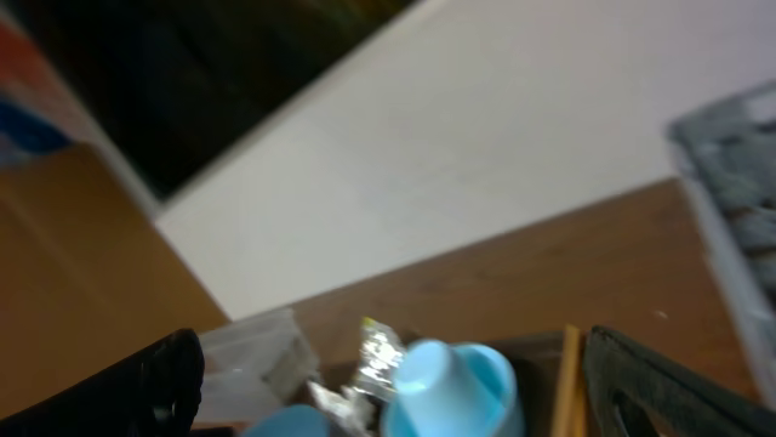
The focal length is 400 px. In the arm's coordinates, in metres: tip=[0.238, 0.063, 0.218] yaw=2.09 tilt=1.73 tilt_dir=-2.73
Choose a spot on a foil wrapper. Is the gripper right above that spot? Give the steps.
Foil wrapper: at (383, 351)
Going straight down, the gripper lands: below the image
Error right in the image ~ -0.118 m
Error up in the image ~ 0.332 m
Image right, in the arm's axes = (cos(yaw), sin(yaw)) = (cos(2.09), sin(2.09)) = (-0.496, 0.868)
Image up, in the arm's axes = (-sin(yaw), cos(yaw)) = (-0.868, -0.496)
Move = error right * image right + error up * image up = -0.118 * (-0.496, 0.868) + 0.332 * (-0.868, -0.496) = (-0.230, -0.267) m
New position = tip + move = (0.238, 0.063) + (-0.230, -0.267) = (0.008, -0.204) m
Length of the move = sqrt((-0.230)**2 + (-0.267)**2) = 0.352 m
Lined up (within 0.02 m)? 0.352 >= 0.02, so no
